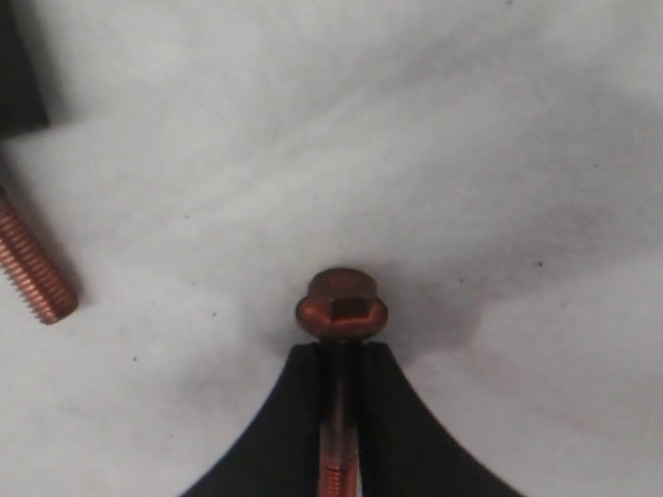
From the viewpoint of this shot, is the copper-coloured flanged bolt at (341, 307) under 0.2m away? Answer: Yes
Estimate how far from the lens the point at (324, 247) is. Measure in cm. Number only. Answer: 11.3
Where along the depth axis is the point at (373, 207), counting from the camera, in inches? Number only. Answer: 4.3
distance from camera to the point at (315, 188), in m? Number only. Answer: 0.109
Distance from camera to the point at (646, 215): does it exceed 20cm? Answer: No
